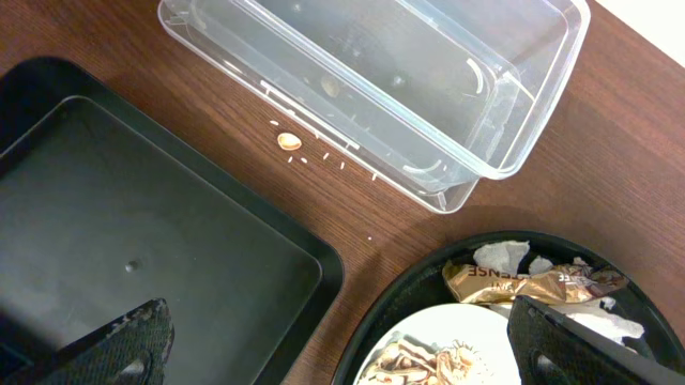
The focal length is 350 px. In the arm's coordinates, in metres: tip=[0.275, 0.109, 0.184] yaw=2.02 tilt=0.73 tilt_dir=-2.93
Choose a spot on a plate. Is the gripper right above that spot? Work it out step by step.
Plate: pixel (467, 324)
Going straight down, the gripper lands at: (291, 292)
Offset right in the image ≈ 0.143 m
Offset up in the image ≈ -0.024 m
Image right, in the arm's axes = (cos(yaw), sin(yaw)) = (cos(2.02), sin(2.02)) = (-0.434, 0.901)
Image up, in the arm's axes = (-sin(yaw), cos(yaw)) = (-0.901, -0.434)
Move = offset right × image right + offset up × image up = 0.143 × (-0.434, 0.901) + (-0.024) × (-0.901, -0.434) = (-0.040, 0.139) m
New position = tip + move = (0.275, 0.109) + (-0.040, 0.139) = (0.235, 0.248) m
Distance to move = √((-0.040)² + 0.139²) = 0.145 m
Lined up (within 0.02 m)? 0.145 ≥ 0.02, so no
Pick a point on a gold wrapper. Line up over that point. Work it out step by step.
Gold wrapper: pixel (569, 285)
Going straight down, the gripper lands at: (291, 292)
Offset right in the image ≈ 0.221 m
Offset up in the image ≈ 0.008 m
Image right, in the arm's axes = (cos(yaw), sin(yaw)) = (cos(2.02), sin(2.02)) = (-0.434, 0.901)
Image up, in the arm's axes = (-sin(yaw), cos(yaw)) = (-0.901, -0.434)
Move = offset right × image right + offset up × image up = 0.221 × (-0.434, 0.901) + 0.008 × (-0.901, -0.434) = (-0.103, 0.196) m
New position = tip + move = (0.275, 0.109) + (-0.103, 0.196) = (0.172, 0.305) m
Distance to move = √((-0.103)² + 0.196²) = 0.221 m
Lined up already (within 0.02 m)? 0.221 ≥ 0.02, so no
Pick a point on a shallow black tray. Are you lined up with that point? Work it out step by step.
Shallow black tray: pixel (118, 199)
Going straight down, the gripper lands at: (291, 292)
Offset right in the image ≈ -0.137 m
Offset up in the image ≈ 0.067 m
Image right, in the arm's axes = (cos(yaw), sin(yaw)) = (cos(2.02), sin(2.02)) = (-0.434, 0.901)
Image up, in the arm's axes = (-sin(yaw), cos(yaw)) = (-0.901, -0.434)
Move = offset right × image right + offset up × image up = -0.137 × (-0.434, 0.901) + 0.067 × (-0.901, -0.434) = (-0.001, -0.153) m
New position = tip + move = (0.275, 0.109) + (-0.001, -0.153) = (0.274, -0.044) m
Distance to move = √((-0.001)² + (-0.153)²) = 0.153 m
Lined up (within 0.02 m)? 0.153 ≥ 0.02, so no
